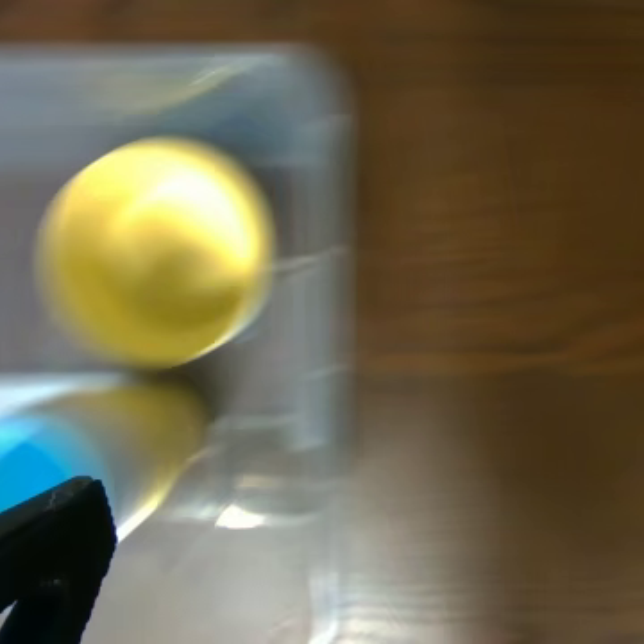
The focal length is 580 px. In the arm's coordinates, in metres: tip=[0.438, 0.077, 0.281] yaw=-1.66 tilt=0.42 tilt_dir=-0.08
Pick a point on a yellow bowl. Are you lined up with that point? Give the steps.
Yellow bowl: pixel (154, 244)
Where the gripper would land: (386, 369)
Gap right in the picture ≈ -0.147 m
Gap up in the picture ≈ 0.080 m
Picture right, in the arm's axes = (cos(yaw), sin(yaw)) = (cos(-1.66), sin(-1.66)) = (-0.089, -0.996)
Picture up, in the arm's axes = (-sin(yaw), cos(yaw)) = (0.996, -0.089)
Move = gap right * picture right + gap up * picture up = -0.147 * (-0.089, -0.996) + 0.080 * (0.996, -0.089) = (0.093, 0.139) m
New position = tip + move = (0.438, 0.077) + (0.093, 0.139) = (0.531, 0.216) m
Length of the move = sqrt(0.093^2 + 0.139^2) = 0.167 m
Lined up (within 0.02 m)? 0.167 >= 0.02, so no
